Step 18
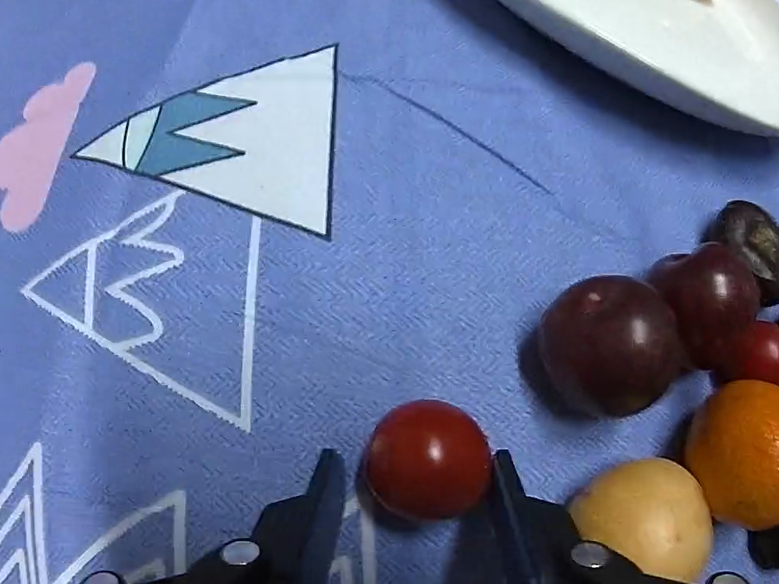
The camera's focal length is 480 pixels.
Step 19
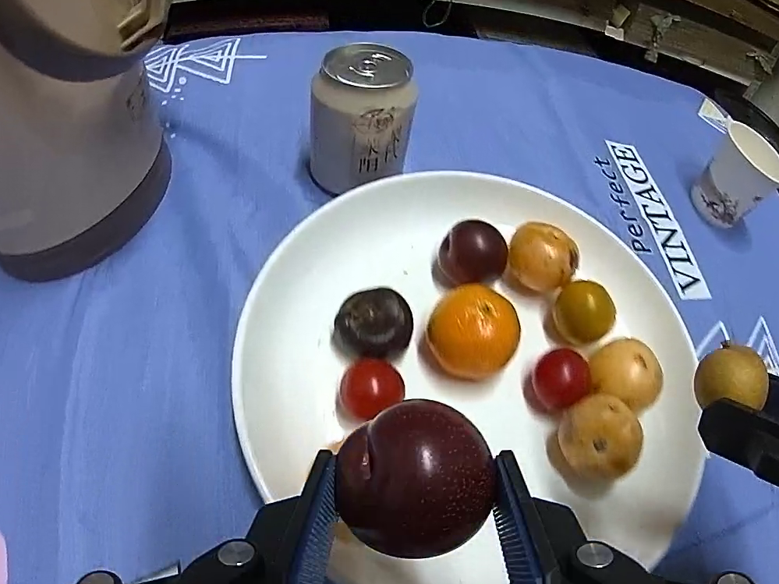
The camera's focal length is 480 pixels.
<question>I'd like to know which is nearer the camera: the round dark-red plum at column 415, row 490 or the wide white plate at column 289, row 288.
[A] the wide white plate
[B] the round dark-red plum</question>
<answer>B</answer>
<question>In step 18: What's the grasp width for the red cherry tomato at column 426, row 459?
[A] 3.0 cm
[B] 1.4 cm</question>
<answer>A</answer>
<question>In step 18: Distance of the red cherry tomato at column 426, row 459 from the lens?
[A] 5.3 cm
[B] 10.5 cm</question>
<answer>B</answer>
